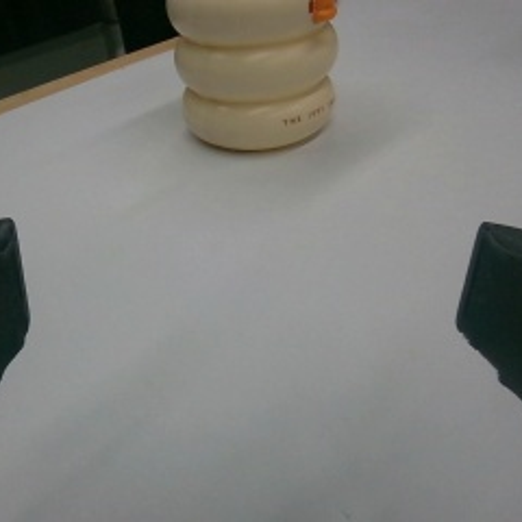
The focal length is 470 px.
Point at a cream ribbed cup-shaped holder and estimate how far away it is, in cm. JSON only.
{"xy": [255, 55], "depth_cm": 26.7}
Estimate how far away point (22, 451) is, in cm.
16.2
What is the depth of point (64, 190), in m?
0.299
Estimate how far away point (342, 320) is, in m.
0.193
